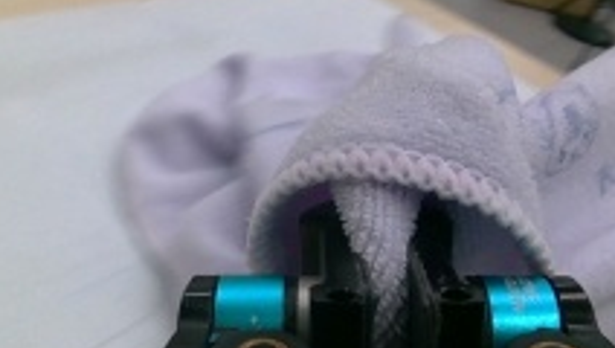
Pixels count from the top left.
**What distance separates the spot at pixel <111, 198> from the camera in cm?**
27 centimetres.

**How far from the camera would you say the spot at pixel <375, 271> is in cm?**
9 centimetres.

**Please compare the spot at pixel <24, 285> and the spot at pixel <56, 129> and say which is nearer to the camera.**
The spot at pixel <24, 285>.

